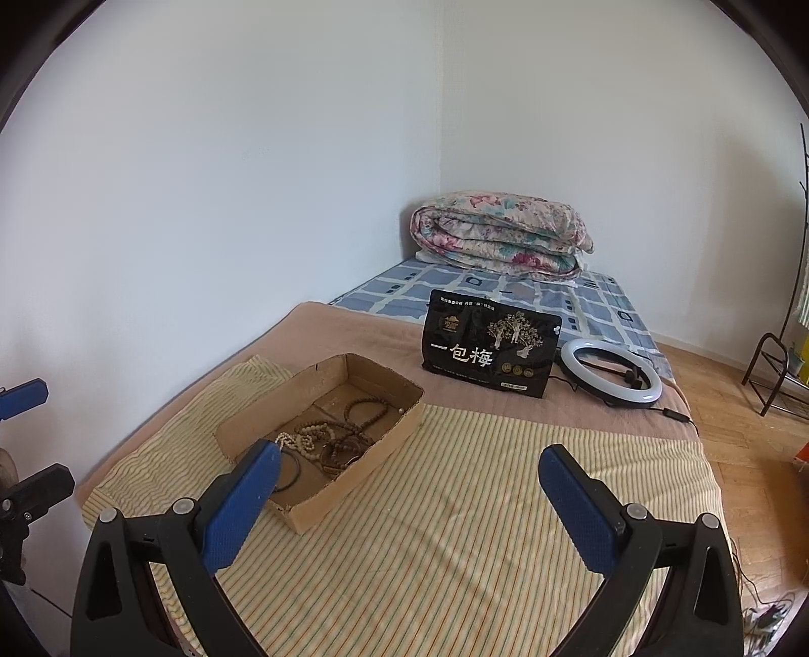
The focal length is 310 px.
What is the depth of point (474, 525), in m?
0.31
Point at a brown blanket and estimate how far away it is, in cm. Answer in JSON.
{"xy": [316, 331], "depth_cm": 70.0}
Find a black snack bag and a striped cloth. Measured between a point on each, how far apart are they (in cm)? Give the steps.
Black snack bag: at (479, 340), depth ~ 53.1 cm
Striped cloth: at (450, 553), depth ~ 28.1 cm
Gap in the image plane ~ 24.7 cm
Depth gap = 53.1 - 28.1 = 25.0 cm
Total distance = sqrt(gap in the image plane**2 + depth gap**2) = sqrt(24.7**2 + 25.0**2) = 35.1 cm
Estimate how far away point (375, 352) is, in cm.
63.4
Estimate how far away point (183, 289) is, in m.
0.46
